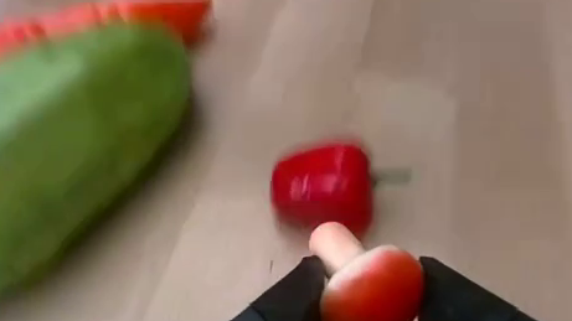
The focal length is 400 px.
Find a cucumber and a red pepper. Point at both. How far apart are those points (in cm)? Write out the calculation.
Cucumber: at (50, 133), depth ~ 10.7 cm
Red pepper: at (323, 192), depth ~ 12.9 cm
Gap in the image plane ~ 7.5 cm
Depth gap = 12.9 - 10.7 = 2.2 cm
Total distance = sqrt(gap in the image plane**2 + depth gap**2) = sqrt(7.5**2 + 2.2**2) = 7.8 cm
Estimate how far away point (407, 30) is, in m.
0.217
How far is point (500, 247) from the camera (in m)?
0.147
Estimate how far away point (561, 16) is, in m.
0.235
